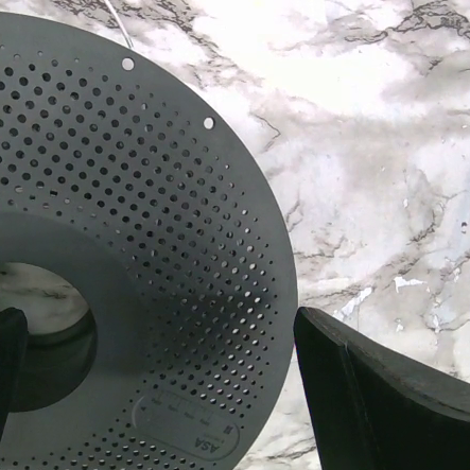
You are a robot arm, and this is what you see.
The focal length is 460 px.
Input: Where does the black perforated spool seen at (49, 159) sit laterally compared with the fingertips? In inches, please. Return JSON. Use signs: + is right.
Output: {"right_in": -1.3}
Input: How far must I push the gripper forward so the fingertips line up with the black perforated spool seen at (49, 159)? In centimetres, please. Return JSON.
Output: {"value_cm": 3.0}
